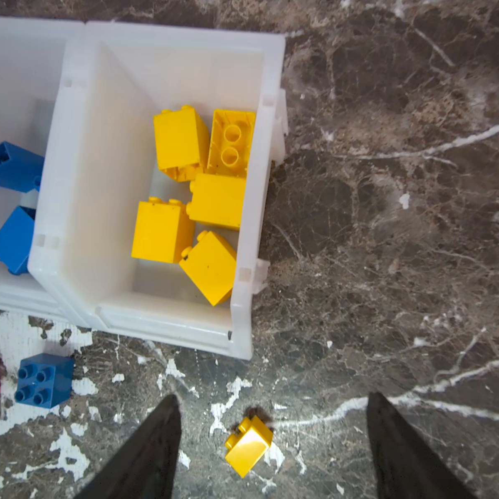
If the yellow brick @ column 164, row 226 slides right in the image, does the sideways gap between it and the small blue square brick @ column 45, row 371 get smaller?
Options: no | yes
no
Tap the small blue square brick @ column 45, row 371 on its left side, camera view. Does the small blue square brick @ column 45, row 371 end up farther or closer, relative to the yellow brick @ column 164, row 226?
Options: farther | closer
closer
